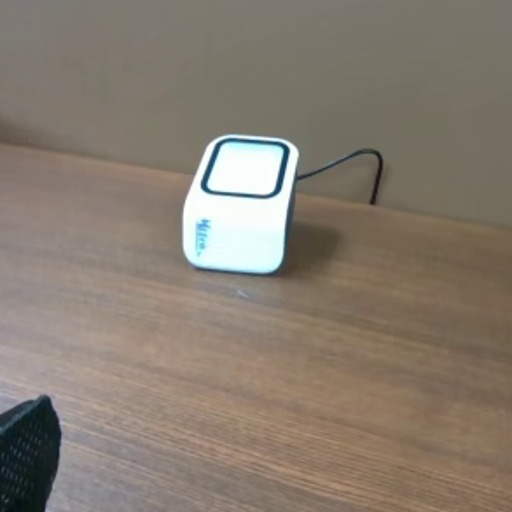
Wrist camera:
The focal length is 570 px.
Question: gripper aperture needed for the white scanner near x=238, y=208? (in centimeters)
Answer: My estimate is 9.1 cm.

